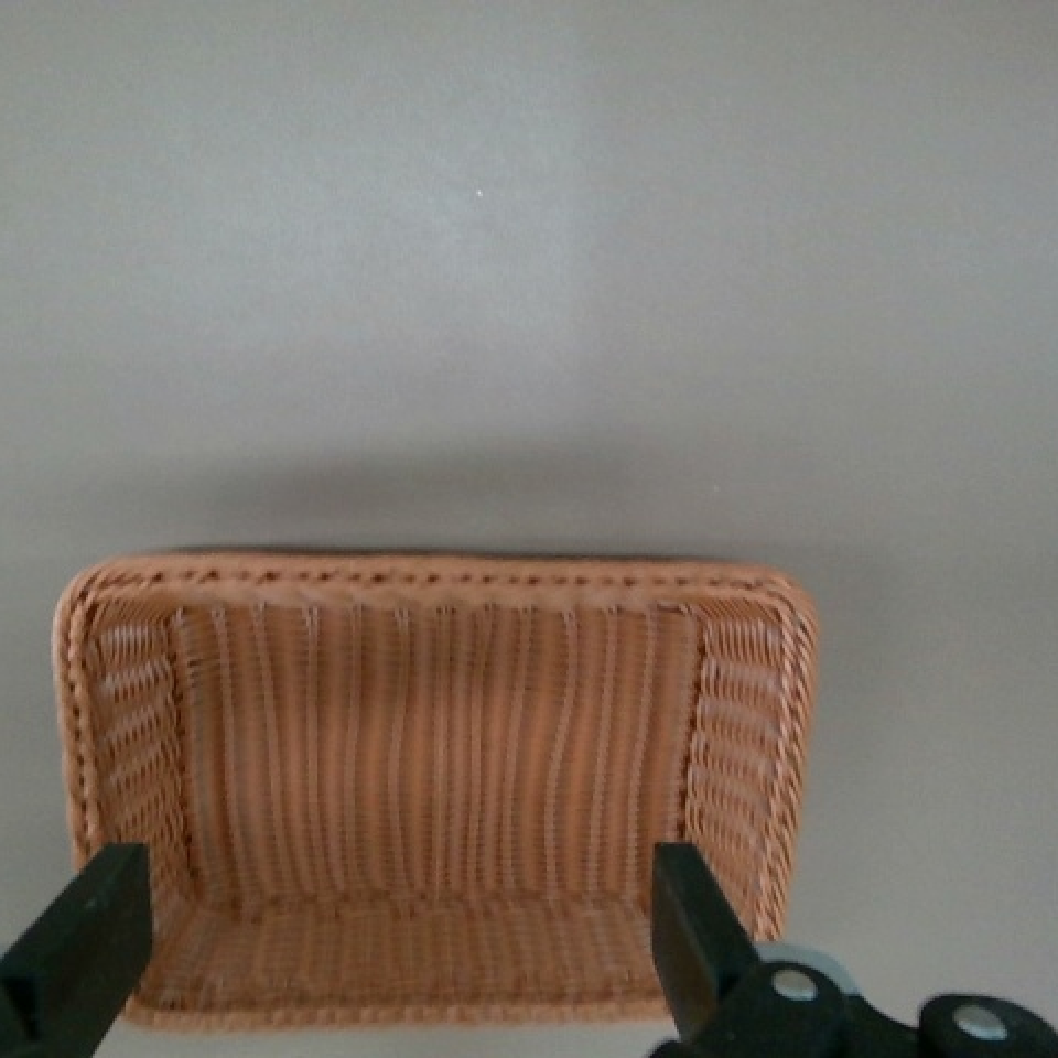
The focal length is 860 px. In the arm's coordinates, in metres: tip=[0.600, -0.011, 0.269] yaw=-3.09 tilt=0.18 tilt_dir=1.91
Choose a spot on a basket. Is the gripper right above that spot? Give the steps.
Basket: at (430, 752)
Where the gripper would land: (406, 555)
Error right in the picture ~ 0.008 m
Error up in the picture ~ -0.122 m
Picture right, in the arm's axes = (cos(yaw), sin(yaw)) = (cos(-3.09), sin(-3.09)) = (-0.999, -0.052)
Picture up, in the arm's axes = (-sin(yaw), cos(yaw)) = (0.052, -0.999)
Move = error right * picture right + error up * picture up = 0.008 * (-0.999, -0.052) + (-0.122) * (0.052, -0.999) = (-0.014, 0.121) m
Target = tip + move = (0.600, -0.011) + (-0.014, 0.121) = (0.586, 0.110) m
Distance to move = sqrt((-0.014)**2 + 0.121**2) = 0.122 m
Lined up (within 0.02 m)? 0.122 >= 0.02, so no
